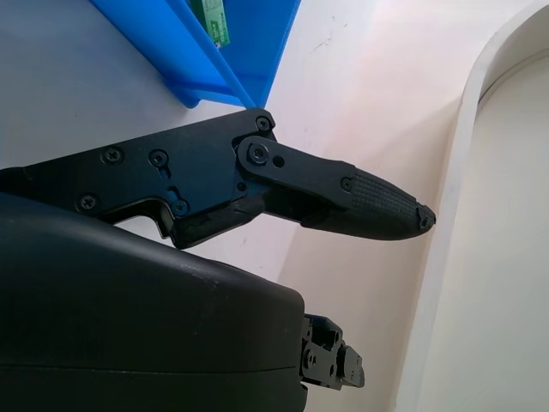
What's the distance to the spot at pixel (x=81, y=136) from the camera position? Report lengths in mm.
212 mm.
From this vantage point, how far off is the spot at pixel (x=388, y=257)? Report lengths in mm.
677 mm.
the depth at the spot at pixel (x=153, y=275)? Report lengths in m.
0.060 m.
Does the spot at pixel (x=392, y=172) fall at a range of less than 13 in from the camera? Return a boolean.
False
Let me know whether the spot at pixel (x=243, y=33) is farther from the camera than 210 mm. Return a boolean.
True
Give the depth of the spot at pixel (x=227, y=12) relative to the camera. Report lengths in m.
0.294 m.
